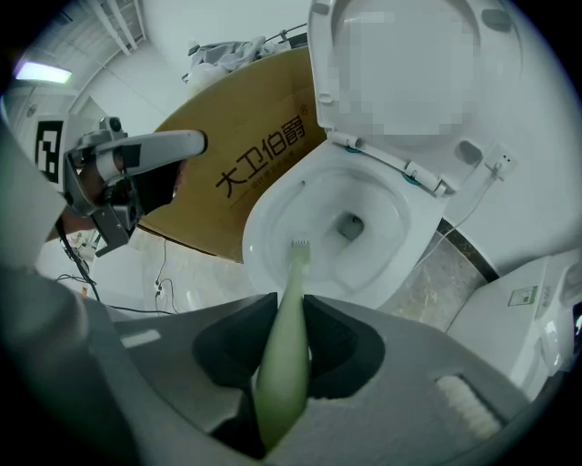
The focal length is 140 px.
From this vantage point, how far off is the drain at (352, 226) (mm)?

482mm

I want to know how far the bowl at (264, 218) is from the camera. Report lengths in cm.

32.3cm

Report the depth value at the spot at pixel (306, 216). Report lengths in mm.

404mm

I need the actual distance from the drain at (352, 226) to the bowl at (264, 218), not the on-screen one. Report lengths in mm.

331mm

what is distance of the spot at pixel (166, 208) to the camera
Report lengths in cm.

28.3cm

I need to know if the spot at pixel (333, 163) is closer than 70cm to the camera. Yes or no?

yes

